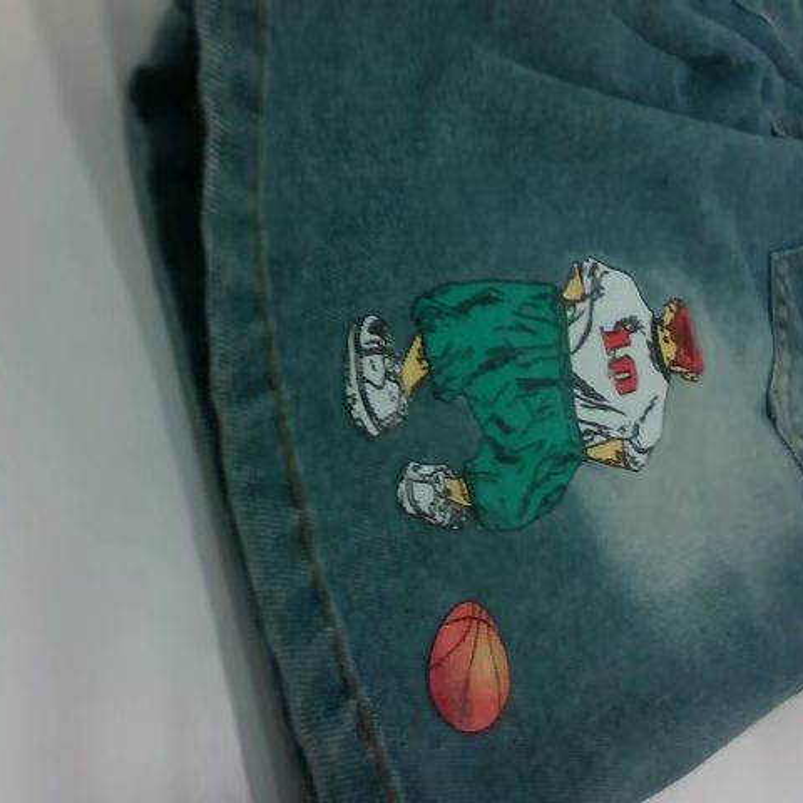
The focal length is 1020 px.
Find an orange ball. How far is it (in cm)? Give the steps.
Location: (469, 668)
Opposite edges: (469, 603), (469, 733)
Size in the image = 733 − 603 = 130 px
Physical size ≈ 2.7 cm
Distance = focal length × physical size / size in the image = 1020 × 2.7 / 130 = 21.2 cm
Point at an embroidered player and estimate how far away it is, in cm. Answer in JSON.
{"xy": [519, 404], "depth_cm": 24.6}
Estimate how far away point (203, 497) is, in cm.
17.9
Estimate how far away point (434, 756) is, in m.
0.203
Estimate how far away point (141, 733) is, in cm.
16.3
